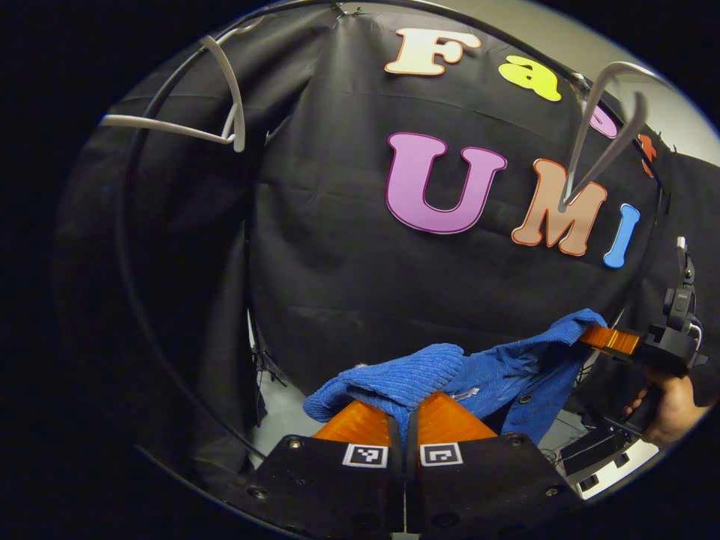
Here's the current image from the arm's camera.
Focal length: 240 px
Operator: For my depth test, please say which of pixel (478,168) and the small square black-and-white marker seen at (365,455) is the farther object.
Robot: pixel (478,168)
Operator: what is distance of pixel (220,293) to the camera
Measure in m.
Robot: 0.608 m
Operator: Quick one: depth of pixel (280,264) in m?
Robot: 0.655 m
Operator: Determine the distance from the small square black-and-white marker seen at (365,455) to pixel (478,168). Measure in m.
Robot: 0.647 m
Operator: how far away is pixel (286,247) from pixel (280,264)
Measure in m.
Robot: 0.058 m
